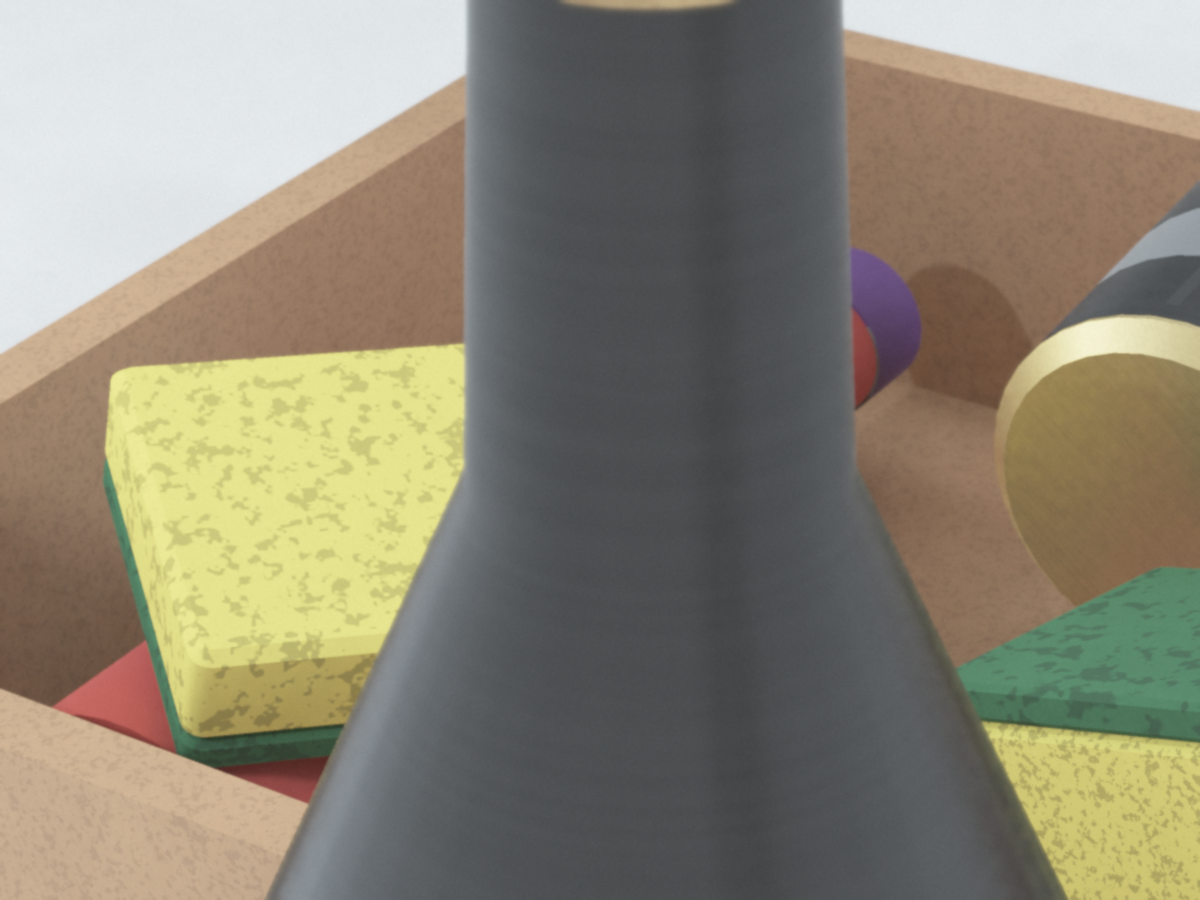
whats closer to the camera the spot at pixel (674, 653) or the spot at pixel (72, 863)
The spot at pixel (674, 653).
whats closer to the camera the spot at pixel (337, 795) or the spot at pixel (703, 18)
The spot at pixel (703, 18).
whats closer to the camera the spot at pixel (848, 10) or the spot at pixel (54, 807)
The spot at pixel (54, 807).
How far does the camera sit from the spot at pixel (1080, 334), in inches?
~23.9 inches.
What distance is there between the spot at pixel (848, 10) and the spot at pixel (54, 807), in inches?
~19.2 inches.
